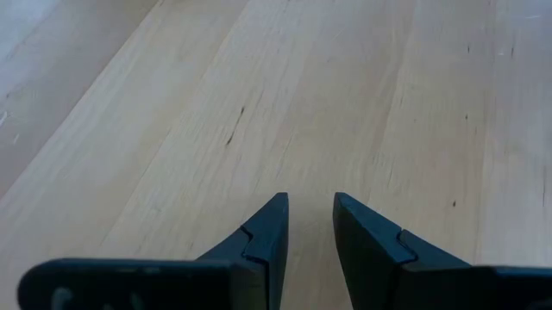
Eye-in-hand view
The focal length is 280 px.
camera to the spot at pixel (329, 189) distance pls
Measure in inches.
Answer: 4.7
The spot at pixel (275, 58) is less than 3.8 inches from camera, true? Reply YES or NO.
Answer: NO
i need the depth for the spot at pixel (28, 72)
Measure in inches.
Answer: 5.3
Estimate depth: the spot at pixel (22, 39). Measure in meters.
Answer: 0.142
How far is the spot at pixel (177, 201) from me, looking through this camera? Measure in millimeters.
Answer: 113
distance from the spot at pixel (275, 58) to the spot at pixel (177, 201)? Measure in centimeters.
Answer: 8.7
